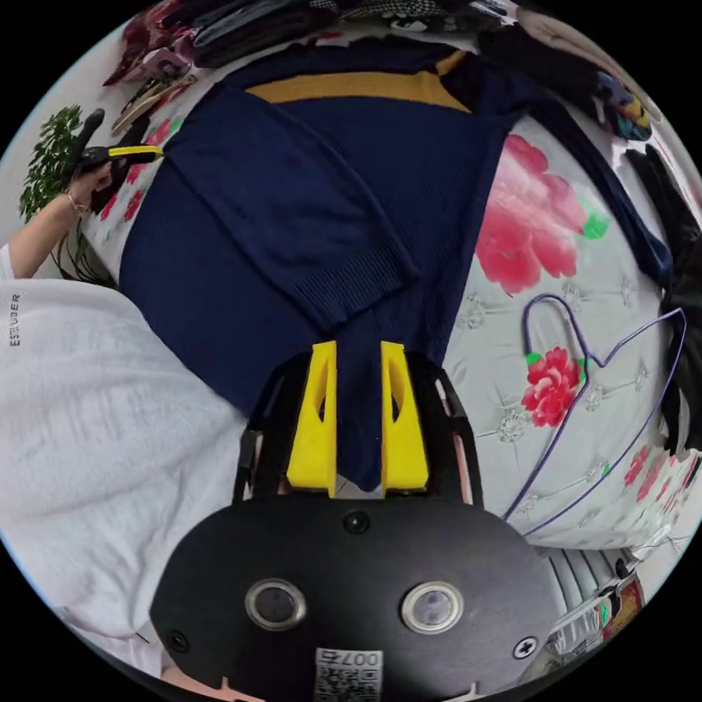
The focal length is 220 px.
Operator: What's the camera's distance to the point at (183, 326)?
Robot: 24.2 cm.
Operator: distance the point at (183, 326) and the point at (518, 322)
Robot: About 38.4 cm, straight-line.
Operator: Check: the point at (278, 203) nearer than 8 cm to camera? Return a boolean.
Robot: False
